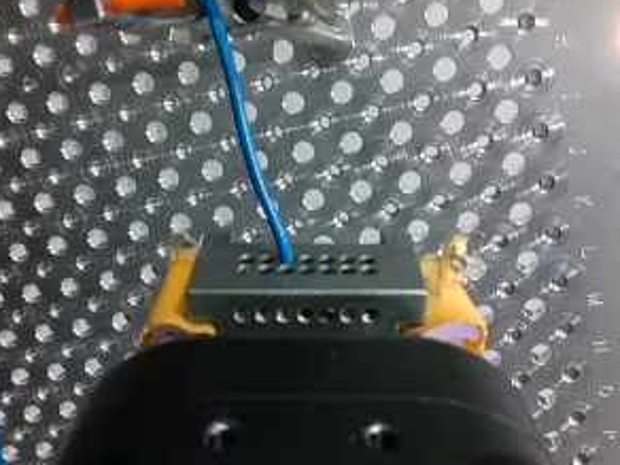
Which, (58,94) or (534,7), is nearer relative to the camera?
(534,7)

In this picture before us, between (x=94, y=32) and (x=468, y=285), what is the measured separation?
0.19 meters

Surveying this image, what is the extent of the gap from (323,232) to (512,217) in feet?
0.25

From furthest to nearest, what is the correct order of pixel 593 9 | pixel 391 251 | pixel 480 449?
pixel 593 9 → pixel 391 251 → pixel 480 449

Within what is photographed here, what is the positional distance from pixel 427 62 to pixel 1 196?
0.646 feet

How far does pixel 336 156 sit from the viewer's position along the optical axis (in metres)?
0.26

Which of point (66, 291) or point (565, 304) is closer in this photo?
point (565, 304)

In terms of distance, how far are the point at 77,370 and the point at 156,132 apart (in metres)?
0.12

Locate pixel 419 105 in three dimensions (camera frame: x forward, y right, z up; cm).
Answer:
(24.9, 4.3, 5.0)

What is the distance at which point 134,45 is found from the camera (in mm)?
262

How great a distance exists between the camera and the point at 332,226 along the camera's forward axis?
26.6 cm

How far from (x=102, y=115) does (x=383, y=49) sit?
121mm

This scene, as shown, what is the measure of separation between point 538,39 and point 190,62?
13.5cm

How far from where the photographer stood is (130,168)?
275 mm

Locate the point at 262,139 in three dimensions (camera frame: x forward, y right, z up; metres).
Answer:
(0.262, -0.020, 0.039)

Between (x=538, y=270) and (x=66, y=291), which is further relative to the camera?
(x=66, y=291)

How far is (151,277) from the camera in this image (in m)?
0.29

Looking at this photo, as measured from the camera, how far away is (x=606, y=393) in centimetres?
26.4

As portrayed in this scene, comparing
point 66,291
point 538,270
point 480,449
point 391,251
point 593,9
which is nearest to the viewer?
point 480,449

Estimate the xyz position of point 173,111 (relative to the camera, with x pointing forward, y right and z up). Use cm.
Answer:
(26.6, -5.7, 5.1)

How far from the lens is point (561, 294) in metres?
0.26

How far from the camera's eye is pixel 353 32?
24.6cm

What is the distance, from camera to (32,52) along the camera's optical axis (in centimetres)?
27.0
